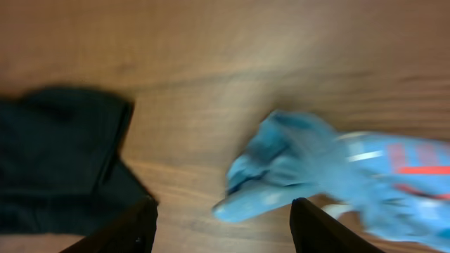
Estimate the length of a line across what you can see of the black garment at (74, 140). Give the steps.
True span ~ 19.2 cm
Edge pixels: (74, 88), (74, 233)
Span in the image = 233 - 88 = 145 px
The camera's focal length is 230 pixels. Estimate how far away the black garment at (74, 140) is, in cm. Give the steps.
Distance from the camera = focal length * true span / span in the image = 230 * 19.2 / 145 = 30.5 cm
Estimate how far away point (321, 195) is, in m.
0.251
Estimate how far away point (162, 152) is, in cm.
28.6
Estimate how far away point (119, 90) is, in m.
0.284
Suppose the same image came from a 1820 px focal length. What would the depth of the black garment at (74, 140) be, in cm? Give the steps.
Distance from the camera = focal length * true span / span in the image = 1820 * 19.2 / 145 = 241.0 cm
